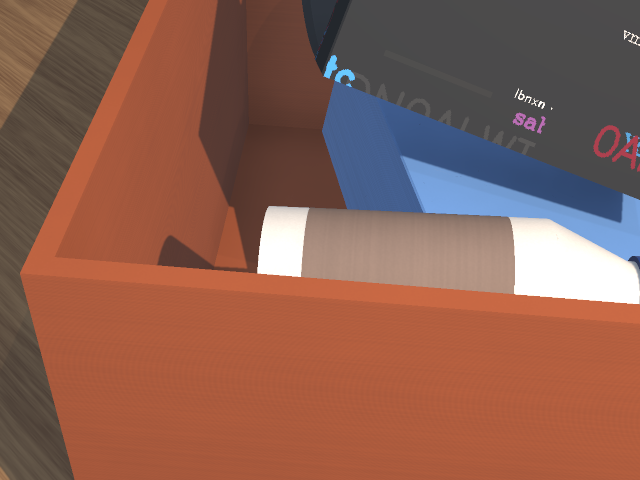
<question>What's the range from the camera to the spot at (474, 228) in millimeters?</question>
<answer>313 mm</answer>
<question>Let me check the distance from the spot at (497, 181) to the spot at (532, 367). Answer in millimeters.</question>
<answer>162 mm</answer>
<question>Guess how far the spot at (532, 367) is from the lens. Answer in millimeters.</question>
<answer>270 mm</answer>
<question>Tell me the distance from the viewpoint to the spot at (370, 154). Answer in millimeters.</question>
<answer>457 mm</answer>
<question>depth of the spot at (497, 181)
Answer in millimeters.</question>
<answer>417 mm</answer>
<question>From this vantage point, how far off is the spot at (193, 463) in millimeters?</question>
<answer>318 mm</answer>
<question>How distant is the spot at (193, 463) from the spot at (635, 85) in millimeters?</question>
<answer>228 mm</answer>
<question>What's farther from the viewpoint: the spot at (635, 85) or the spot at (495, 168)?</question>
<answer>The spot at (495, 168)</answer>
